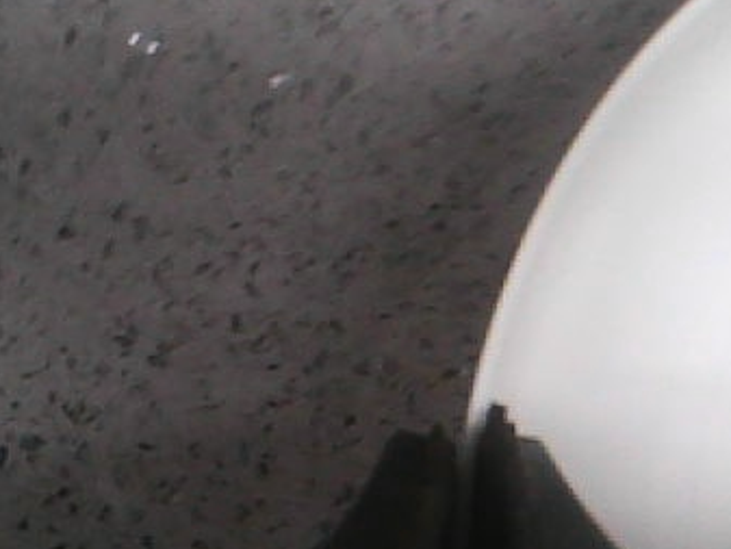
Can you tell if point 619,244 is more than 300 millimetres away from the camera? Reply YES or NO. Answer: NO
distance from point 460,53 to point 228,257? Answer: 58 millimetres
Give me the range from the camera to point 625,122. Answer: 168 millimetres
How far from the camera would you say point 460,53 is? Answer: 200 millimetres
